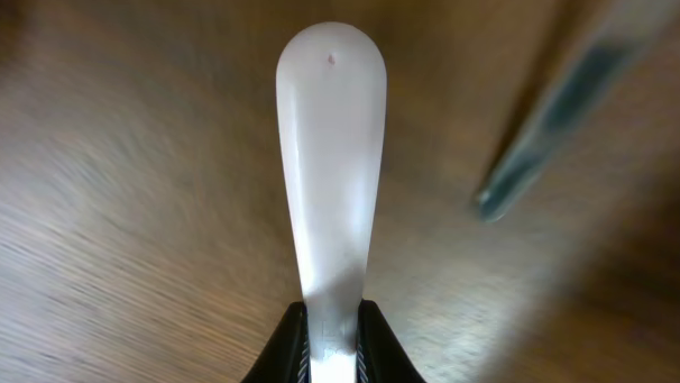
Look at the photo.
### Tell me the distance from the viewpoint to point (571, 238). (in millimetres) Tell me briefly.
Maybe 107 millimeters.

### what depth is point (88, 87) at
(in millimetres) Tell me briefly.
Depth: 98 millimeters.

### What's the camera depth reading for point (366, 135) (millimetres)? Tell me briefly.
About 86 millimeters from the camera.

